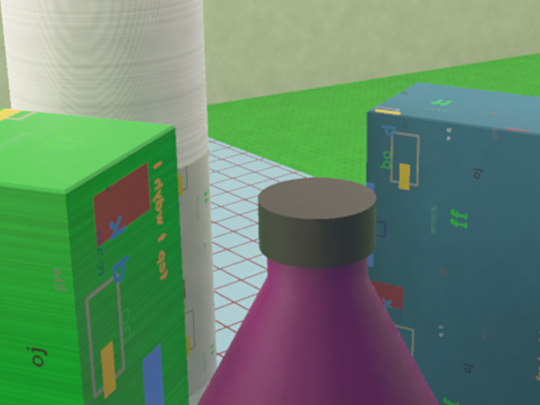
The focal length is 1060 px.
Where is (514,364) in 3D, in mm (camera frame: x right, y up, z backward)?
(116, -77, -500)

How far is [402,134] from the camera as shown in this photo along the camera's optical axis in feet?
1.61

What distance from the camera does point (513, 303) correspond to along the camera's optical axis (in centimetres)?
49.0

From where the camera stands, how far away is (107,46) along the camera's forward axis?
0.43 meters

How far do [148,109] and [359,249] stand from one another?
0.21 meters

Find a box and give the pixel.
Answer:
(490, 256)

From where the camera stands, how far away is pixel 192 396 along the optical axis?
51.1 centimetres

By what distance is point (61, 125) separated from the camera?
0.33 meters

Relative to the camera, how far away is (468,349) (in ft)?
1.67

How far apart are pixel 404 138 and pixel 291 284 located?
0.24 m

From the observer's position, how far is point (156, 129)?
32.7 centimetres

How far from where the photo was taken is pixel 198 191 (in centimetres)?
48.4

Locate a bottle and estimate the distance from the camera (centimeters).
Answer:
(318, 371), 26.0 centimeters

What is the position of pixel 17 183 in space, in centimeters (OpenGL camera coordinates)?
(-6.7, 0.5, -28.3)
